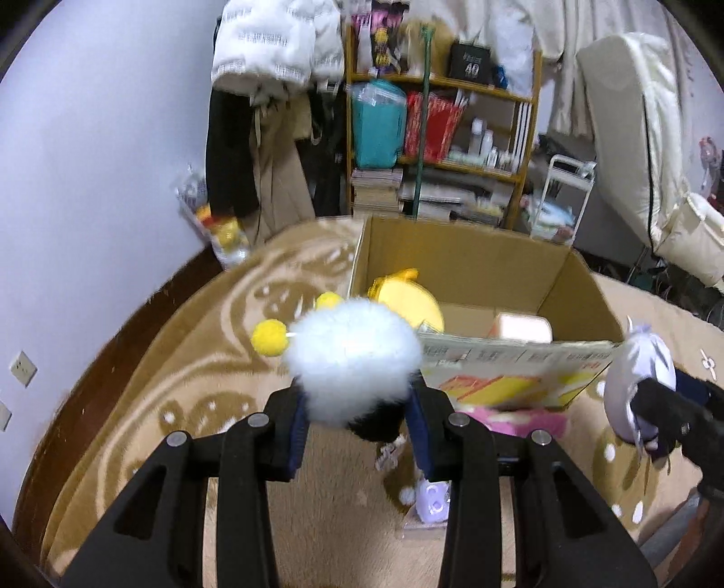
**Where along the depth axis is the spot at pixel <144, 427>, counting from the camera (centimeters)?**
20.4 cm

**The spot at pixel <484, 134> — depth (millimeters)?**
886 mm

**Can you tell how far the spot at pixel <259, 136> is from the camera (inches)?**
31.2 in

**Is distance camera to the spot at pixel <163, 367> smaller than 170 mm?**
no

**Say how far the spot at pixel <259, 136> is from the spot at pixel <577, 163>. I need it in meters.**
1.075 m

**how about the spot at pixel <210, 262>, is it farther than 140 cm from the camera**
no

